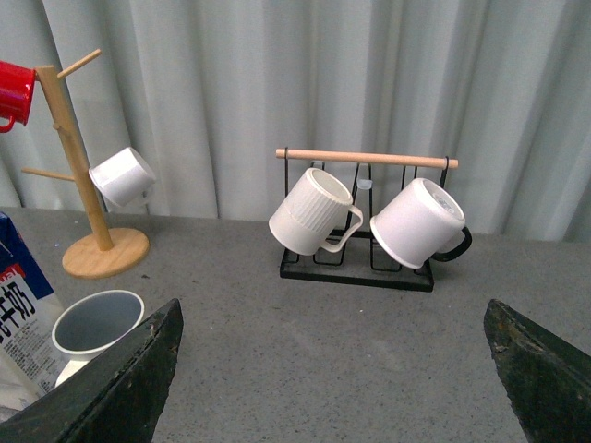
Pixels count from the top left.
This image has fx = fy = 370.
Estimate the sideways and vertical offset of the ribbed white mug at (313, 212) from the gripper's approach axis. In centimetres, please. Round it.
Right: 1 cm, down: 15 cm.
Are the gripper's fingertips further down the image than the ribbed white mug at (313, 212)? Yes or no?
Yes.
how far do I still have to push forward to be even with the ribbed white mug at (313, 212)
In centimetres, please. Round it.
34 cm.
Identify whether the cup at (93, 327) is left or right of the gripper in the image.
Left.
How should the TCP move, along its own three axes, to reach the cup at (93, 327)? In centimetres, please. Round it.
Left: 22 cm, down: 21 cm, forward: 20 cm.
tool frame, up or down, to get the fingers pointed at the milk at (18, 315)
Down.
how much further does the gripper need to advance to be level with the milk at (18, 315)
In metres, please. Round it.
0.16 m.
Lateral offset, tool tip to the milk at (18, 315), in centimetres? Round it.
Left: 25 cm.
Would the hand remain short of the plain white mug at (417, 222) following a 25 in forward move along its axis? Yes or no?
No.
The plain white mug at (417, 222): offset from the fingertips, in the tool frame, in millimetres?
Right: 140 mm, down: 152 mm, forward: 316 mm.
